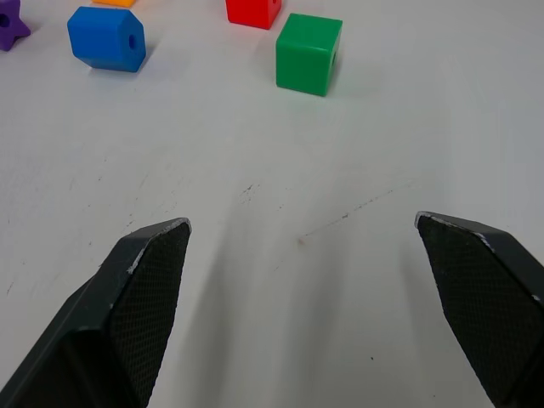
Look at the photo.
the green block @ (308, 53) - width ... 30 mm.
measured depth of the green block @ (308, 53) ... 165 mm.
